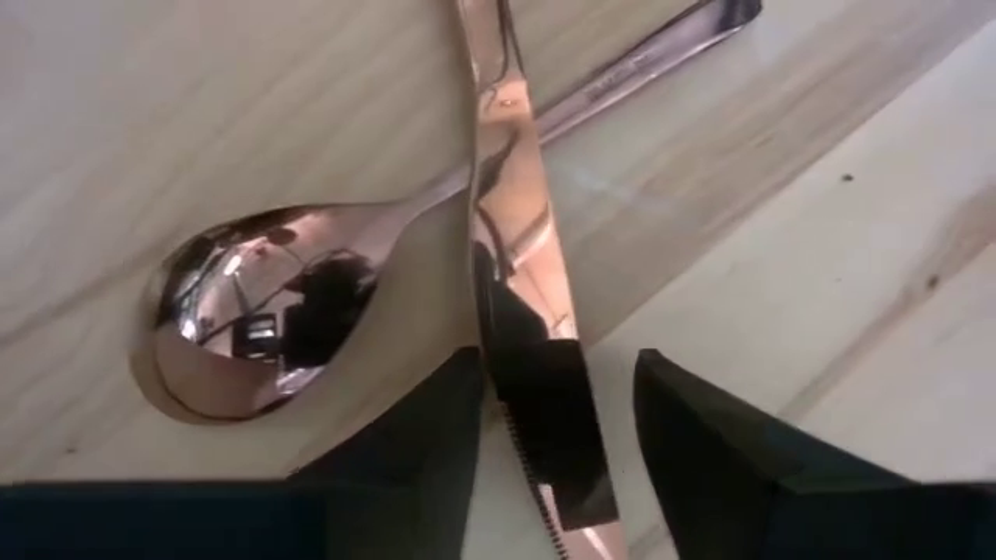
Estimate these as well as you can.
After rotating the image 180 degrees, does the spoon at column 266, row 318 appear to the left of the knife at column 506, row 234?
no

When the gripper slides sideways to push the spoon at column 266, row 318, which side of the gripper leads, right or left, from the camera's view?
left

